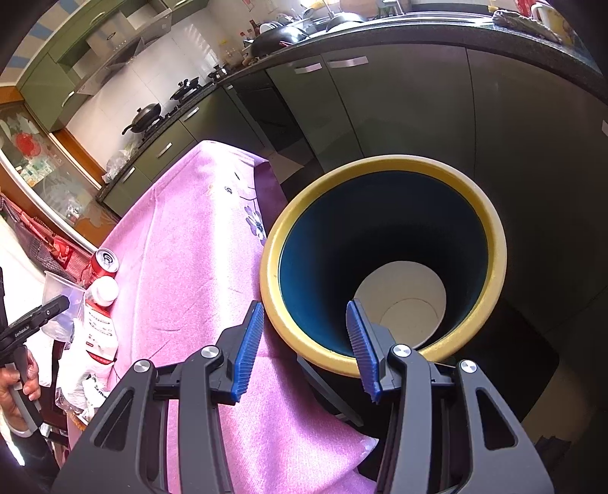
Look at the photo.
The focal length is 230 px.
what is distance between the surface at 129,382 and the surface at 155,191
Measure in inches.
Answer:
My estimate is 17.9 inches.
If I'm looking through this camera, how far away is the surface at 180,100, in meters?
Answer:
Depth: 1.460 meters.
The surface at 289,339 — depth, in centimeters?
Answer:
Its depth is about 17.7 centimeters.
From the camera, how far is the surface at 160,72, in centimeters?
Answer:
133.5 centimeters or so.
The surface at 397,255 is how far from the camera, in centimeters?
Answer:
The depth is 31.0 centimeters.
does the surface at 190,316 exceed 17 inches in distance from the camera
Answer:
no
